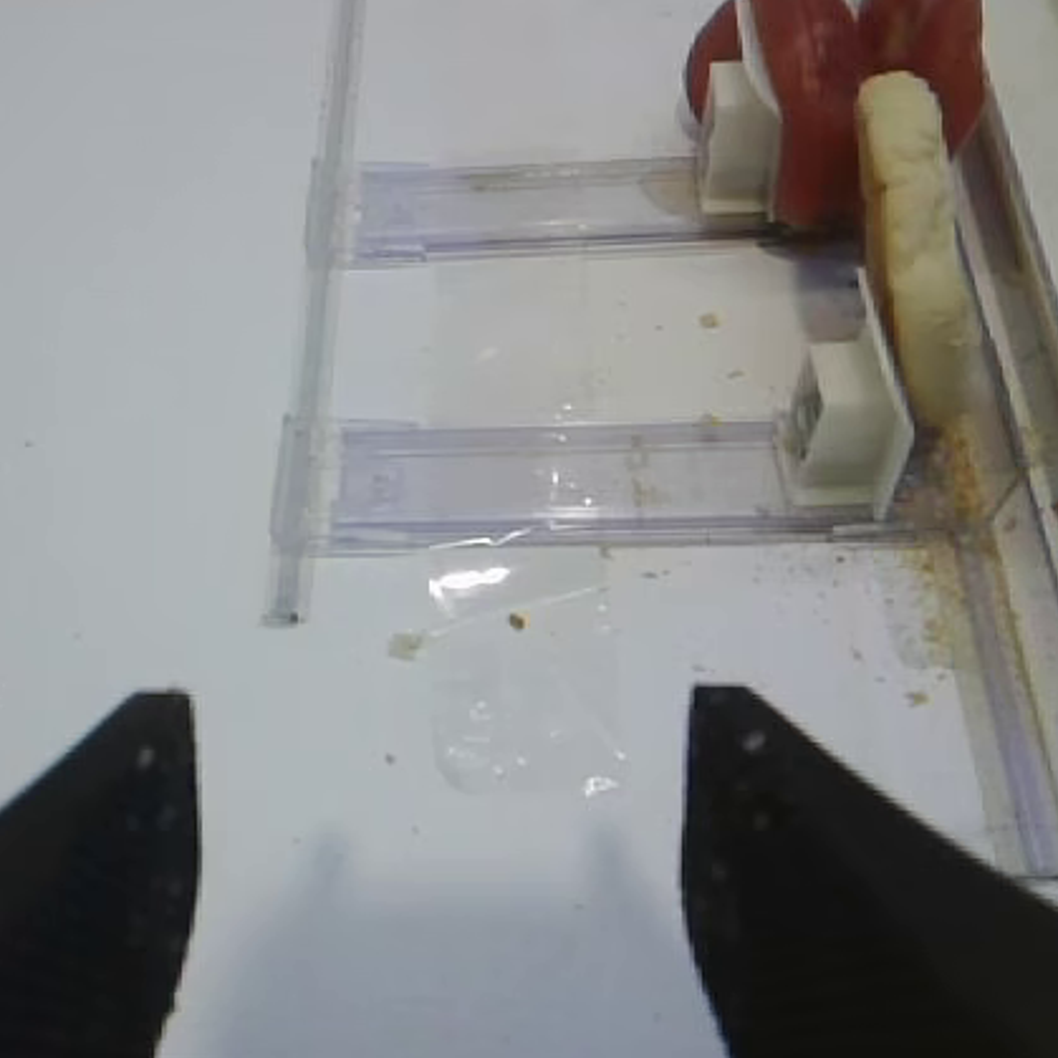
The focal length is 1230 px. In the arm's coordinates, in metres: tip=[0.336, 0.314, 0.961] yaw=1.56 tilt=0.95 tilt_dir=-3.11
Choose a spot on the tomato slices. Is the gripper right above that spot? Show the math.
Tomato slices: pixel (834, 41)
Going straight down, the gripper lands at: (474, 1045)
Offset right in the picture ≈ 0.103 m
Offset up in the picture ≈ 0.238 m
Picture right, in the arm's axes = (cos(yaw), sin(yaw)) = (cos(1.56), sin(1.56)) = (0.011, 1.000)
Picture up, in the arm's axes = (-sin(yaw), cos(yaw)) = (-1.000, 0.011)
Move = offset right × picture right + offset up × picture up = 0.103 × (0.011, 1.000) + 0.238 × (-1.000, 0.011) = (-0.237, 0.106) m
Goal = tip + move = (0.336, 0.314) + (-0.237, 0.106) = (0.099, 0.420) m
Length of the move = √((-0.237)² + 0.106²) = 0.260 m
Lined up (within 0.02 m)? 0.260 ≥ 0.02, so no
